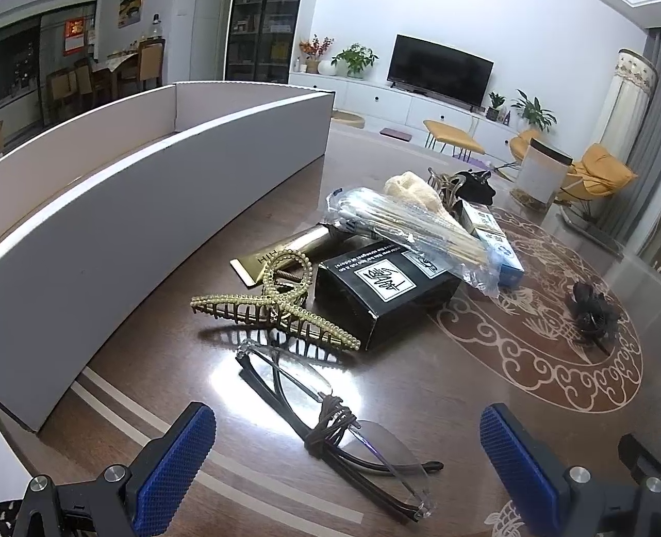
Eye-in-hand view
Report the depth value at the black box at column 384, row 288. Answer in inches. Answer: Depth: 7.9 in.
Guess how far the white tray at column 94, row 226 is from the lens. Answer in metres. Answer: I'd say 0.140 m.
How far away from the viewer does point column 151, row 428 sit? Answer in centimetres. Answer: I'd say 13.8 cm.
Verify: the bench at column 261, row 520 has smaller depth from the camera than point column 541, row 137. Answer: yes
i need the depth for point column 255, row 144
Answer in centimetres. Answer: About 28.1 cm from the camera.
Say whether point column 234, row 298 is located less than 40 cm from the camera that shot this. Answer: yes
